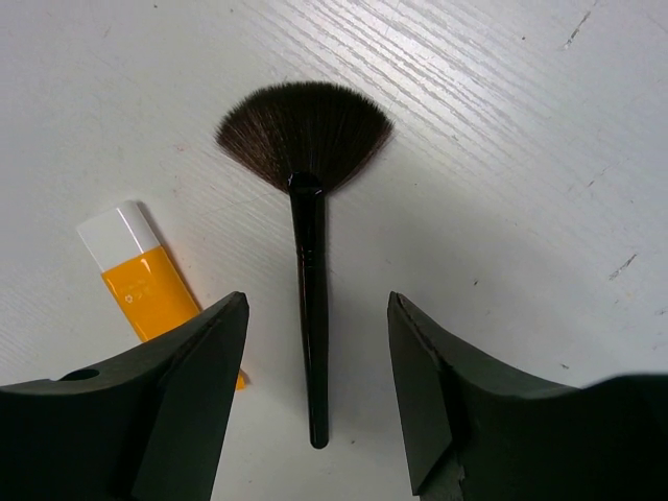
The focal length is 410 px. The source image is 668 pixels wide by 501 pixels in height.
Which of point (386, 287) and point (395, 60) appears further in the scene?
point (386, 287)

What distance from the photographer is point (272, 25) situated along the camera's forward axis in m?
0.180

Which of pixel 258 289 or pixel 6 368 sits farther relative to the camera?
pixel 6 368

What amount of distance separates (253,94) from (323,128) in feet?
0.129

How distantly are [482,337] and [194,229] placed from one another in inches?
6.17

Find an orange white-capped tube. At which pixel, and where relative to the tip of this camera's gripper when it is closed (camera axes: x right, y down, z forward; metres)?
(146, 284), offset (-0.088, -0.003, 0.056)

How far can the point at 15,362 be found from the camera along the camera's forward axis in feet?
0.840

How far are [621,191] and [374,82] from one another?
0.118 metres

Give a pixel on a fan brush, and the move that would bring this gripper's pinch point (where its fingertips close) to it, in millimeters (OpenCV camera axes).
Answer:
[310,261], offset (-5, -14, 47)

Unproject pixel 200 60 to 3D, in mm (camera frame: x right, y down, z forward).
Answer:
(-62, -92, 189)

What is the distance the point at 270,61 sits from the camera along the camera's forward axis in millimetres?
184

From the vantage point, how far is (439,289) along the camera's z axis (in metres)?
0.200

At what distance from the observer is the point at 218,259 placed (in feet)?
0.704

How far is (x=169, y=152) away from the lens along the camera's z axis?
203 millimetres

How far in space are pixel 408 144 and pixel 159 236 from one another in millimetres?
136

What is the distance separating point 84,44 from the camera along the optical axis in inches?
7.70

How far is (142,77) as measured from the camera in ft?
0.641

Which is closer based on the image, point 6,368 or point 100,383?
point 100,383

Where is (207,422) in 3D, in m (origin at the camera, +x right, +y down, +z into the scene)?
(-0.033, 0.043, 0.105)
